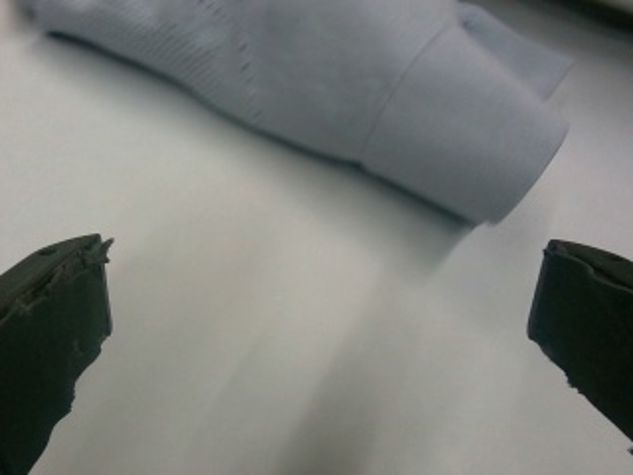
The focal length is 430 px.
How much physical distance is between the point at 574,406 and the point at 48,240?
202mm

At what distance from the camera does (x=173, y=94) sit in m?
0.208

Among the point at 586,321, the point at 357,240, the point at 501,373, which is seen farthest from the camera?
the point at 357,240

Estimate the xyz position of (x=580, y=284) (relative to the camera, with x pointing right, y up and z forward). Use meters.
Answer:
(0.048, -0.008, 0.082)

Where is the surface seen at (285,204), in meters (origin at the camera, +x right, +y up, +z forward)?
(-0.014, 0.014, 0.184)

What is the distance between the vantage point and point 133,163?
0.182m

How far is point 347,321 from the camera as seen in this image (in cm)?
16.0

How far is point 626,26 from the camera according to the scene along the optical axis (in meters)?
0.307

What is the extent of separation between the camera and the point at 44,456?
4.75 inches

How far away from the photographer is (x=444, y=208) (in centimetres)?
19.6

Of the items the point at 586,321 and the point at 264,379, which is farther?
the point at 264,379

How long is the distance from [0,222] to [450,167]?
176mm

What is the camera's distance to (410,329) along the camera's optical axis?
0.533 ft

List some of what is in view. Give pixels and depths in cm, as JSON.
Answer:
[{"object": "garment", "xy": [444, 149], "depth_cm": 16.5}]

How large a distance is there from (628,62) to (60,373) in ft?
1.130

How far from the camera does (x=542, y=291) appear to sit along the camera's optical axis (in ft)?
0.299

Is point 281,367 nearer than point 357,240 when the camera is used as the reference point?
Yes

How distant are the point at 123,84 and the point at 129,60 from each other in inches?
0.72
